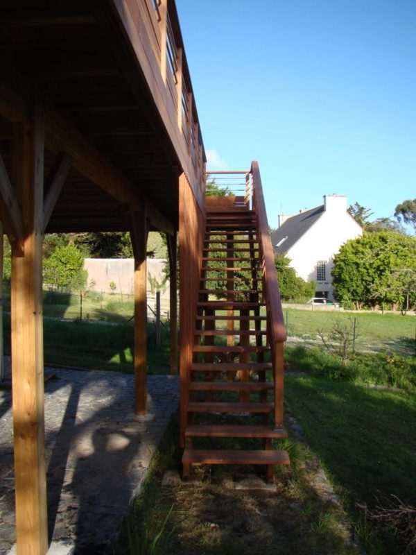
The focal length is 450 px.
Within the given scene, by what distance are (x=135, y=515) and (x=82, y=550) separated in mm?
587

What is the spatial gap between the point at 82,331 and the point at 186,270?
7.69 meters

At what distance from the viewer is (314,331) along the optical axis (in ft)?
47.6

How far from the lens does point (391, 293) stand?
22.0 metres

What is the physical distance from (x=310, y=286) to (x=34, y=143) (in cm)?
2376

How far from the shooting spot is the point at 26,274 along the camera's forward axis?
2480 mm

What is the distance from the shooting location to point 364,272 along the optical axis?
23.8 metres

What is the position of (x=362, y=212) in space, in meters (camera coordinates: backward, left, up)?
(-53.62, -18.57, 7.77)

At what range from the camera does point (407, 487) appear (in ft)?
13.0

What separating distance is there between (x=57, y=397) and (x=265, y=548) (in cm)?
427

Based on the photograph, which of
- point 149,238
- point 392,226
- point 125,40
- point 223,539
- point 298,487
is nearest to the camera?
point 125,40

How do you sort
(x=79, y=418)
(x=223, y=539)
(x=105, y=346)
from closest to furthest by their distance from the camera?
1. (x=223, y=539)
2. (x=79, y=418)
3. (x=105, y=346)

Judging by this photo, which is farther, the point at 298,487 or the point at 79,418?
the point at 79,418

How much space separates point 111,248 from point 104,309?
37.5ft

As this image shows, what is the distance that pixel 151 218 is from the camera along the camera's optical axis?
6.45 meters

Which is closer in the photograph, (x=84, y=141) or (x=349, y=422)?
(x=84, y=141)

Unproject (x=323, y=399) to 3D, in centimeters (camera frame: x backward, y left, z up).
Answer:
(-695, -179, -190)

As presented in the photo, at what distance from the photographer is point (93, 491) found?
3.55 meters

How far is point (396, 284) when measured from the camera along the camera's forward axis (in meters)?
10.0

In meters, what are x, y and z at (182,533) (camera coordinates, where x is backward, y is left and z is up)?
(-3.12, 0.18, -1.78)

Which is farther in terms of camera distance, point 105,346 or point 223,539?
point 105,346

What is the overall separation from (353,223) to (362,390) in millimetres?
23896

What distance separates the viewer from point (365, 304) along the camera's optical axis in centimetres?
2442
